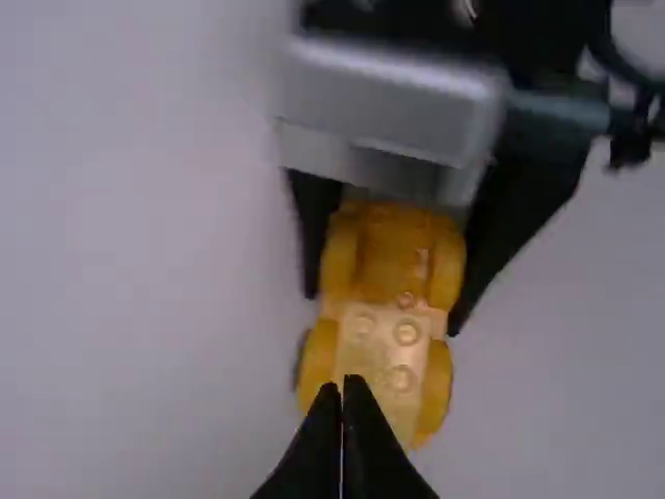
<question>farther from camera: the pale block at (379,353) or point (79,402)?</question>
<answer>point (79,402)</answer>
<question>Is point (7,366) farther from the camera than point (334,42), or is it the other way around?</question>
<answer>point (7,366)</answer>
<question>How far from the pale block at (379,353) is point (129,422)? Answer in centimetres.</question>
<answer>11.7</answer>
